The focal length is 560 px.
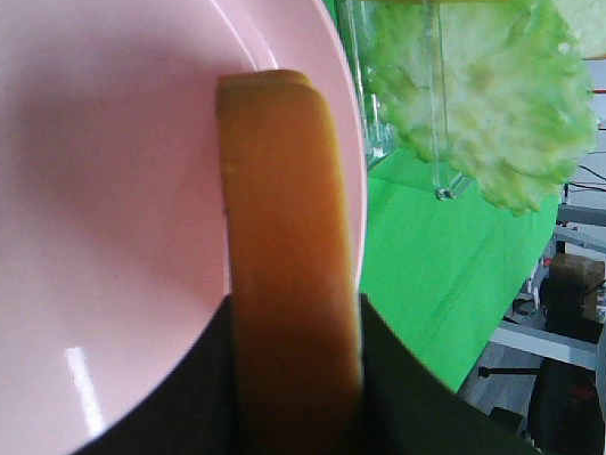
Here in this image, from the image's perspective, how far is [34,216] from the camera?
0.146 metres

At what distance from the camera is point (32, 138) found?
14.2 centimetres

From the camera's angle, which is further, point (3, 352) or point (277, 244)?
point (3, 352)

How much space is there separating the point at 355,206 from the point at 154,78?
4.02 inches

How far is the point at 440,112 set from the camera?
0.245 metres

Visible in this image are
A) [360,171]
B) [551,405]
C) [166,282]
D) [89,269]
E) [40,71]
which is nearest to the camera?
[40,71]

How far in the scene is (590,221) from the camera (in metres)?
2.674

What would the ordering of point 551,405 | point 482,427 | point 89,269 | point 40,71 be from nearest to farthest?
point 482,427 → point 40,71 → point 89,269 → point 551,405

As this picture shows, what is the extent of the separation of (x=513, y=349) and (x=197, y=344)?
3.449 meters

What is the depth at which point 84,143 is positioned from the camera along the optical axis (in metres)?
0.154

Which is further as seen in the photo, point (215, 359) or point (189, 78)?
point (189, 78)

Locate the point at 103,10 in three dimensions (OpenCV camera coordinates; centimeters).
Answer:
(-5.4, -5.8, 14.7)

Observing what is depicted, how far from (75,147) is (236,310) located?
9.3cm

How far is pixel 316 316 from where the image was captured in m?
0.083

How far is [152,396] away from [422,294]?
1.037ft

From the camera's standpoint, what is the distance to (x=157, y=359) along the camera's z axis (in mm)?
186

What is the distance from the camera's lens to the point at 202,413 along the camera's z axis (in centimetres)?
7.6

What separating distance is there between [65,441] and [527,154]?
188mm

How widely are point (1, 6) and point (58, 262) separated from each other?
67 mm

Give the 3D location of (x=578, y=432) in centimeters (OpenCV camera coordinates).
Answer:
(113.6, 84.3, 244.0)

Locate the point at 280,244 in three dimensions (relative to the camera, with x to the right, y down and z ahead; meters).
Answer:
(-0.003, 0.002, 0.083)

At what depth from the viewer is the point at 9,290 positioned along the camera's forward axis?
145 millimetres
